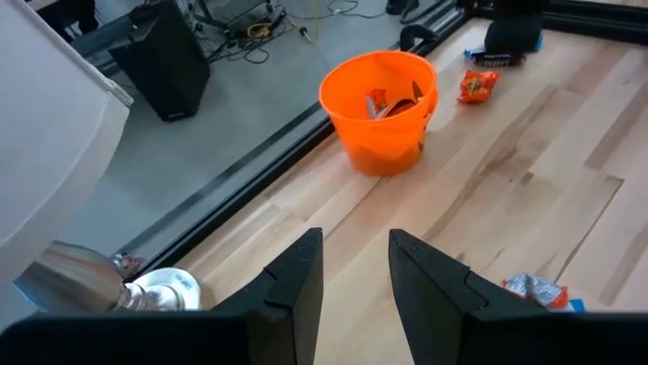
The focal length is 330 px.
From the lens, the point at <78, 99> is about 18.1 centimetres away.
From the lens, the orange basket seen at <383, 106> is about 46.7 centimetres away.
From the lens, the point at <142, 220> is about 179.9 centimetres away.
From the lens, the point at <237, 178> is about 182.4 centimetres away.
From the lens, the point at <261, 147> is about 193.9 centimetres away.
From the lens, the point at <52, 78> is about 17.0 centimetres away.
Taking depth into account, the orange basket seen at <383, 106> and the point at <142, 220> are 175.4 centimetres apart.
The range from the camera to the point at <613, 178> is 37.6 centimetres.
